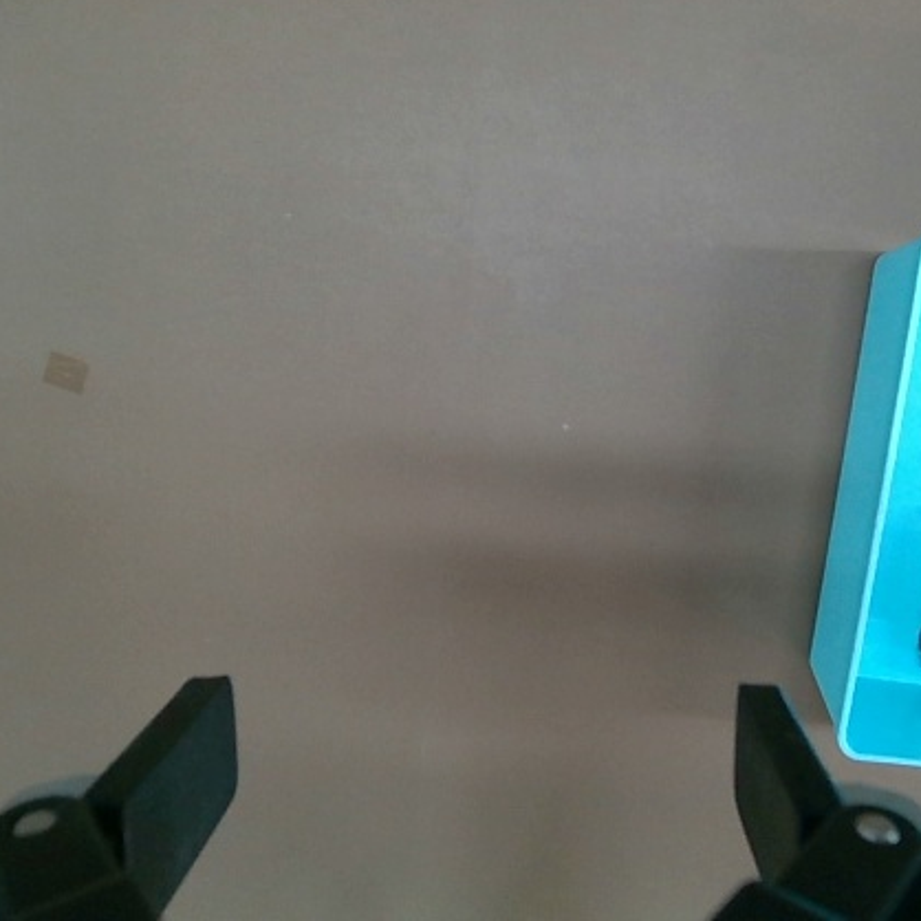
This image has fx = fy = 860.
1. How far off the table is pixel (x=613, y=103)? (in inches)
It's 0.0 inches up.
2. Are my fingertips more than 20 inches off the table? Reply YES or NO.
NO
